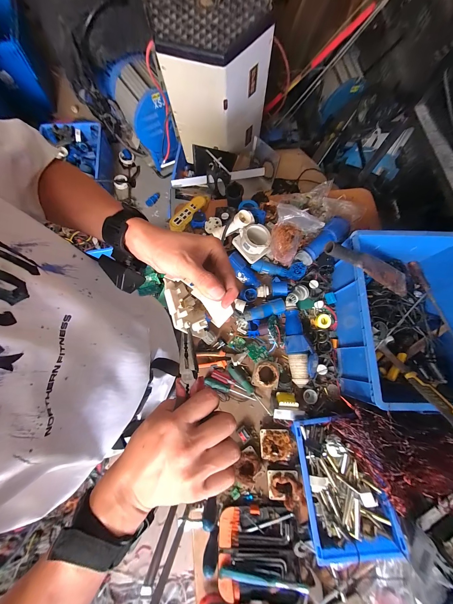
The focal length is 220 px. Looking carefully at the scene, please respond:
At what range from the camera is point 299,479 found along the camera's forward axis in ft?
2.01

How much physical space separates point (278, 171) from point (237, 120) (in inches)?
13.03

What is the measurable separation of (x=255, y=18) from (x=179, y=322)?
1217mm

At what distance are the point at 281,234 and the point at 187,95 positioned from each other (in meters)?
0.81

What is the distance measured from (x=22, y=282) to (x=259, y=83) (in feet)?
4.36

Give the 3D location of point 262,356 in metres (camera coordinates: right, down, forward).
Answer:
(0.114, 0.173, 0.686)

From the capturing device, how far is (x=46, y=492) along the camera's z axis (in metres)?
0.30

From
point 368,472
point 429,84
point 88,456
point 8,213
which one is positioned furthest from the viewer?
point 429,84

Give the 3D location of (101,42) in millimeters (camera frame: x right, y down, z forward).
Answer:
(-590, -1226, 1022)

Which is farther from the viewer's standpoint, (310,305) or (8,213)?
(310,305)

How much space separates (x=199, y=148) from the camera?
1190 mm

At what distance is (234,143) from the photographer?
117.5 centimetres

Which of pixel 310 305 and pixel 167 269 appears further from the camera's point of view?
pixel 310 305

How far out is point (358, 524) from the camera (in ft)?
1.79

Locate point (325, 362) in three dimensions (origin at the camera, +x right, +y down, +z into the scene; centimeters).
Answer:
(31.1, 19.0, 68.2)

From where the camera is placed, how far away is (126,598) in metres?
1.17

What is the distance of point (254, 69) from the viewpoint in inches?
35.31

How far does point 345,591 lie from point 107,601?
1.39 m

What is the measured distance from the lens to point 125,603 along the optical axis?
3.813ft

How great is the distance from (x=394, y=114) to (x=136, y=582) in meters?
2.81

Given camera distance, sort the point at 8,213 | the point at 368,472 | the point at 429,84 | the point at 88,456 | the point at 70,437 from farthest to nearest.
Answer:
the point at 429,84
the point at 368,472
the point at 88,456
the point at 70,437
the point at 8,213

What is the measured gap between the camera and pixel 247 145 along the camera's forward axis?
124.8 centimetres

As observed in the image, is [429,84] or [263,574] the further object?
[429,84]
